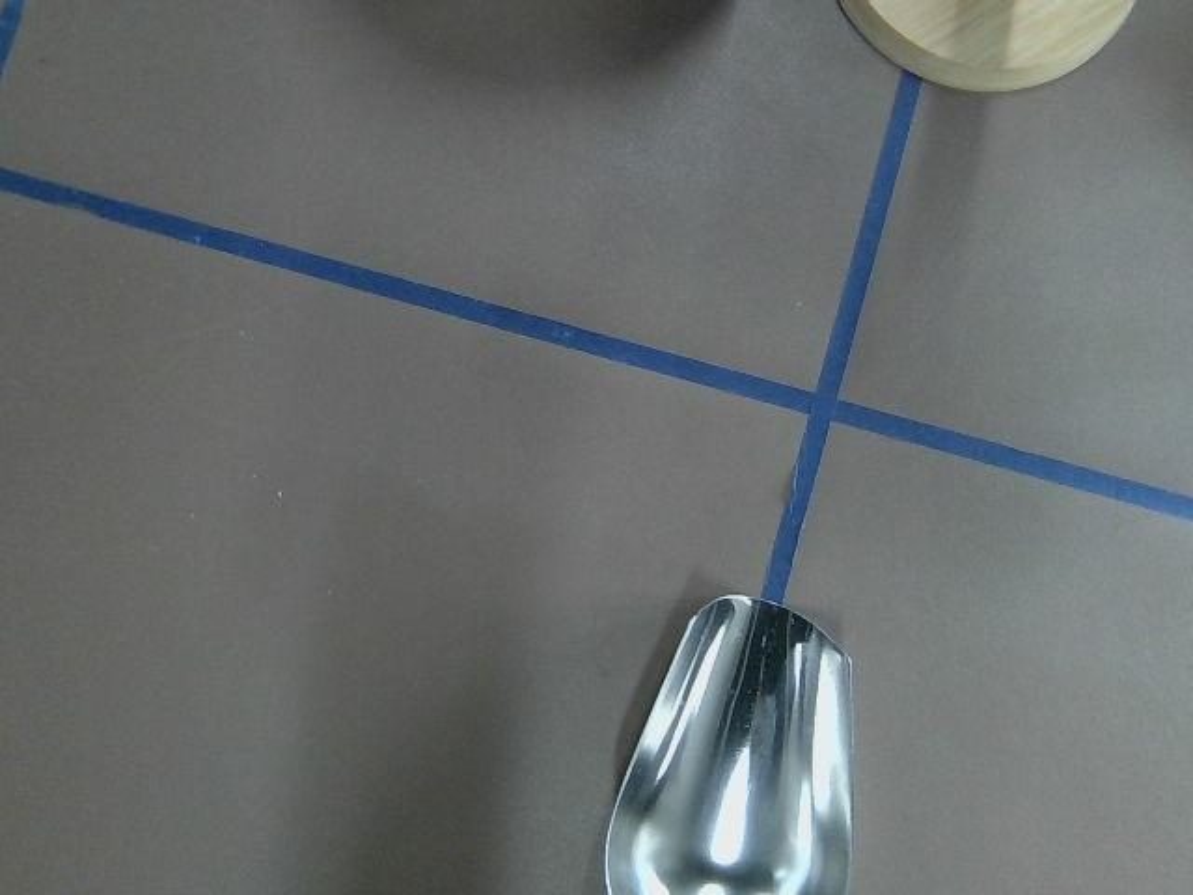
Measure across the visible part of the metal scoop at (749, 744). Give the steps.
Physical size ~ 9.1 cm
Edges: (636, 744), (852, 744)
Size in pixels = 852 - 636 = 216 px
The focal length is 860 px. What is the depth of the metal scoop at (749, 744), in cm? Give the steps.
Distance = focal length * physical size / size in pixels = 860 * 9.1 / 216 = 36.2 cm
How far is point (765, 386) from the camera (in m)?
0.384
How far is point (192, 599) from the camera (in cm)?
37.4
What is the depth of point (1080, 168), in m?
0.393
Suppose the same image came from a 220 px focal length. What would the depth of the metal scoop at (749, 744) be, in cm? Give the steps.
Distance = focal length * physical size / size in pixels = 220 * 9.1 / 216 = 9.3 cm
